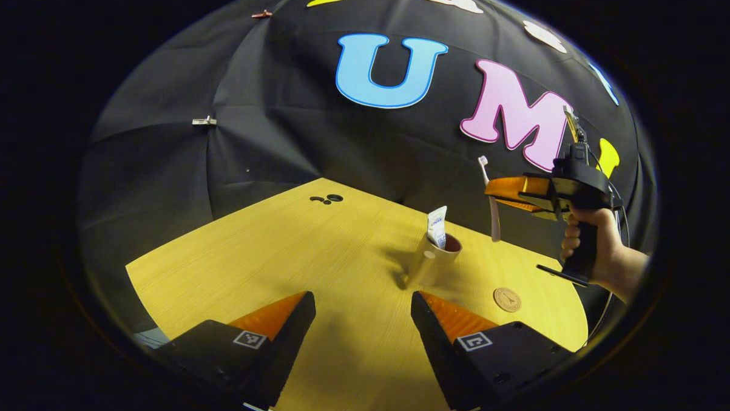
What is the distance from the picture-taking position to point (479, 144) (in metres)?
0.452

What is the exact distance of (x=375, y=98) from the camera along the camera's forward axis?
478mm

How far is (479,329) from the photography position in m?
0.073

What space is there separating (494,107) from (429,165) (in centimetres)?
28.6

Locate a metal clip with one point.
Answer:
(204, 121)

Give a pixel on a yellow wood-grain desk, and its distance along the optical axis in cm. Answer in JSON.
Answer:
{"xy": [318, 254], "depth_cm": 34.5}

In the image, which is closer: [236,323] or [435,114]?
[236,323]

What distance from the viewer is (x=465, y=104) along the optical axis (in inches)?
16.17

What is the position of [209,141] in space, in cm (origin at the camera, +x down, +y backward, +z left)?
(-24.9, -46.7, 52.9)

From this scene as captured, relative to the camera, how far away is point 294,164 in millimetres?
659

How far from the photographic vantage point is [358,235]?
42.8 centimetres

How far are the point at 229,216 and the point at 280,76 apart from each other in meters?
0.560

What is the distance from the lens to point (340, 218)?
18.89 inches

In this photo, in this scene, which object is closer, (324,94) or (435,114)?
(435,114)

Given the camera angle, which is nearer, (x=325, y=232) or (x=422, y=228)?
(x=325, y=232)

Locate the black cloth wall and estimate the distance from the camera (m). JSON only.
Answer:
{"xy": [281, 144], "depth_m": 0.617}

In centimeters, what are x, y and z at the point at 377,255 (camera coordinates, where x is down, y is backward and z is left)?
(11.5, -38.0, -2.6)

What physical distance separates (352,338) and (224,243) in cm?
28.8

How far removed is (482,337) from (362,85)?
0.621m

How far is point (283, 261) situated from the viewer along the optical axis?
30.2 centimetres
